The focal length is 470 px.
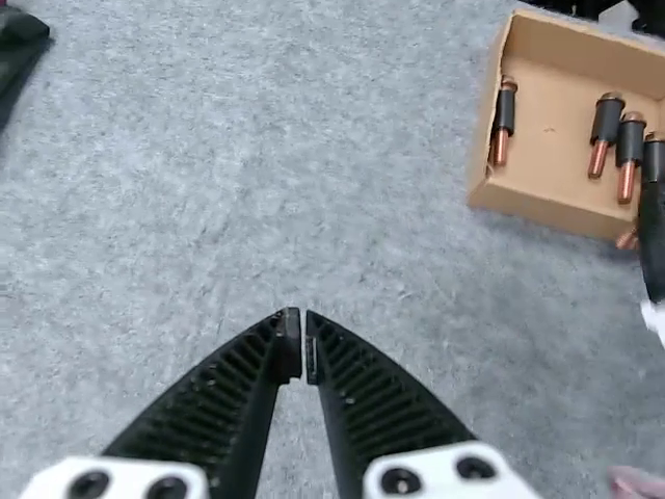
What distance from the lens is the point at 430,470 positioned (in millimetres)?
75

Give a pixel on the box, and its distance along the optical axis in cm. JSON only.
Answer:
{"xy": [540, 202], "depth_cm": 32.4}

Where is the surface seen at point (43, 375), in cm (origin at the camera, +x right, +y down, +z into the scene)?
(-17.2, 8.2, 29.4)

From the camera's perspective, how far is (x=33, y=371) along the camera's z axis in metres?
0.295

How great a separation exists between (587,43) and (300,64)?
0.224 m

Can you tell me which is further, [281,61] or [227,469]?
[281,61]

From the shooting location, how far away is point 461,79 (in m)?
0.374

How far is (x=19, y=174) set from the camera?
33.9cm

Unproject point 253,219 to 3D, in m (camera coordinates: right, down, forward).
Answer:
(-0.048, -0.017, 0.334)

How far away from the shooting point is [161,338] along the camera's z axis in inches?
12.12

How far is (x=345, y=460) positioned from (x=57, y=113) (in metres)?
0.363

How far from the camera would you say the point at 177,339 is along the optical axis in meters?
0.308

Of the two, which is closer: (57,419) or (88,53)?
(57,419)

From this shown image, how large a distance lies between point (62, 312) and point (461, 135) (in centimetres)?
30.7

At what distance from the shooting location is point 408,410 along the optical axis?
0.302 feet

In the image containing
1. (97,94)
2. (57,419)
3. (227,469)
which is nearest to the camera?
(227,469)

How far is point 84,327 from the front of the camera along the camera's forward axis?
1.005 ft

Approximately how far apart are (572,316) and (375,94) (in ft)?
0.705
